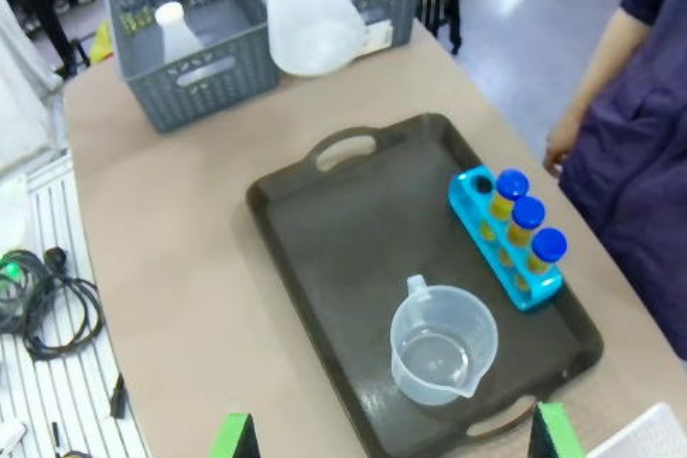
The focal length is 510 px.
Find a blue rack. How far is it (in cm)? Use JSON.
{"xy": [472, 188], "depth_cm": 58.2}
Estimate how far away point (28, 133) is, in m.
1.63
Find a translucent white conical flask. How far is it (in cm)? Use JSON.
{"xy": [318, 28], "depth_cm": 37.0}
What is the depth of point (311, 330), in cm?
54.6
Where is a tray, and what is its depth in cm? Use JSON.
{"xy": [355, 226], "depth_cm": 61.9}
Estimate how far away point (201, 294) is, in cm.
58.5
